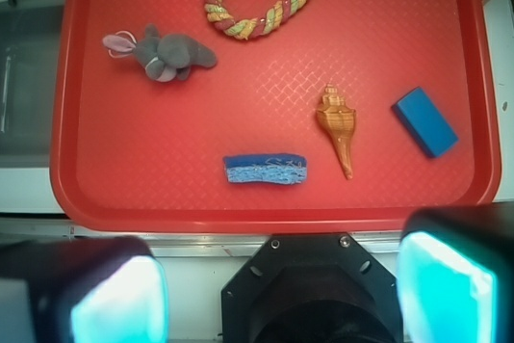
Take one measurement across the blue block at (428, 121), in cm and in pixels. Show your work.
True size ~ 3.7 cm
Edge pixels: (411, 134), (440, 113)
Size in the image = sqrt((440 - 411)**2 + (134 - 113)**2) = 36 px
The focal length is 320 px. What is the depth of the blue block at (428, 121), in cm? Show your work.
Depth = focal length * true size / size in the image = 320 * 3.7 / 36 = 32.9 cm
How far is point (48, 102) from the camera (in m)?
0.357
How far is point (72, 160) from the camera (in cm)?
33.1
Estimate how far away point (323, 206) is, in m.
0.325
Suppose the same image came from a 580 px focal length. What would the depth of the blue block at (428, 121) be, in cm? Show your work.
Depth = focal length * true size / size in the image = 580 * 3.7 / 36 = 59.6 cm
